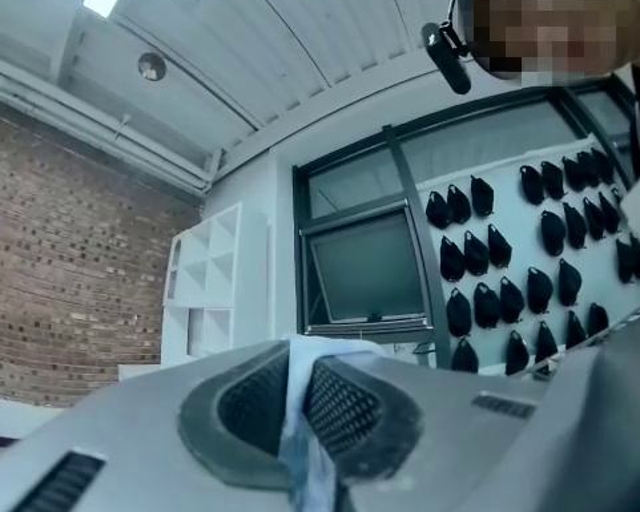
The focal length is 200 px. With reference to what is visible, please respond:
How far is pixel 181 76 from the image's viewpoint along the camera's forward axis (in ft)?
3.181

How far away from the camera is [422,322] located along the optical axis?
109.9cm

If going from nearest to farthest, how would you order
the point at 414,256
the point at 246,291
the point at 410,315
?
the point at 246,291, the point at 414,256, the point at 410,315

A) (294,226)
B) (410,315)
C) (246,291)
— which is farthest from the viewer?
(294,226)

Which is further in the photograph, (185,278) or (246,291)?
(185,278)

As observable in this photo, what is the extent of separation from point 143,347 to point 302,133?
232.3 cm

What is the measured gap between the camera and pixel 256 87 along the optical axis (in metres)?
1.240

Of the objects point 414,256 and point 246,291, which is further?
point 414,256

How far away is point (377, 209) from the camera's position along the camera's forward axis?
135.3cm

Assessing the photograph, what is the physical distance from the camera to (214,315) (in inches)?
44.71

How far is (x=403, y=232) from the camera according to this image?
139.8 centimetres

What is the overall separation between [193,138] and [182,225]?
93.7 cm

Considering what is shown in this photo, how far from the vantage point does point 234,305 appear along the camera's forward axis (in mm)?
988

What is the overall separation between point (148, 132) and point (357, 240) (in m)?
2.295

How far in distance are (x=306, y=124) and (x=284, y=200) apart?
2.231ft

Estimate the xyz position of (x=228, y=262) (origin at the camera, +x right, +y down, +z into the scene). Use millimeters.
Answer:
(-579, 49, 1185)

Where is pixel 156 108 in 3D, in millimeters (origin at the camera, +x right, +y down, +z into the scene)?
(-1436, -1330, 1150)

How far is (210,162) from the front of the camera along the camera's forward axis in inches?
69.34

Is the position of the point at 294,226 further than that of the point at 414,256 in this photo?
Yes

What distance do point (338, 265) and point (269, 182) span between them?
0.897 metres

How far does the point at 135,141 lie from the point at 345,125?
1.772 m

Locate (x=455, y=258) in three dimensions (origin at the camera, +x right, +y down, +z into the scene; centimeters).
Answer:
(81.1, 2.7, 111.2)

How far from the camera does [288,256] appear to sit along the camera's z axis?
4.902 ft
